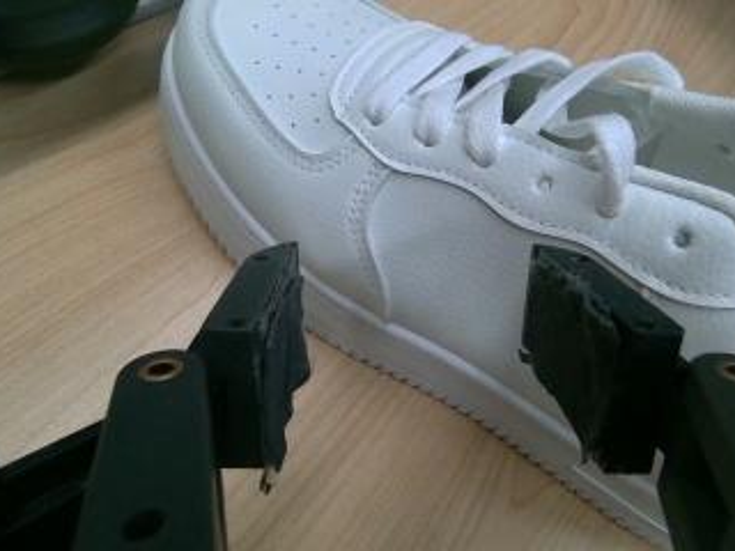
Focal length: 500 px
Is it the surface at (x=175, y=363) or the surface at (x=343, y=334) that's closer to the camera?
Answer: surface at (x=175, y=363)
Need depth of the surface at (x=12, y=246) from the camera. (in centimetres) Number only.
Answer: 16.5
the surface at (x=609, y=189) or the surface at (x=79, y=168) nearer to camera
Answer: surface at (x=609, y=189)
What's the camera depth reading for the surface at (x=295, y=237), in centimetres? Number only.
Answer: 15.1
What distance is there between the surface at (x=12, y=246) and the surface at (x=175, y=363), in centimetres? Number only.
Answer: 13.3
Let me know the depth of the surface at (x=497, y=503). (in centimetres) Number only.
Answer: 16.7
